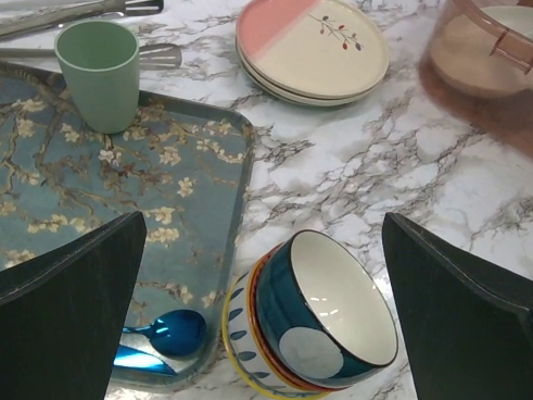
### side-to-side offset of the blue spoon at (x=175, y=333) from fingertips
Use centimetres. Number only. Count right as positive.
-8.3

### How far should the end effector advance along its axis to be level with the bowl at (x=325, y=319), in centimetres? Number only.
2.0

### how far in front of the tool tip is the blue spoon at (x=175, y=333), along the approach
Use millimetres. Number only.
42

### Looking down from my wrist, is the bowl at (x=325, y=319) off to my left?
No.

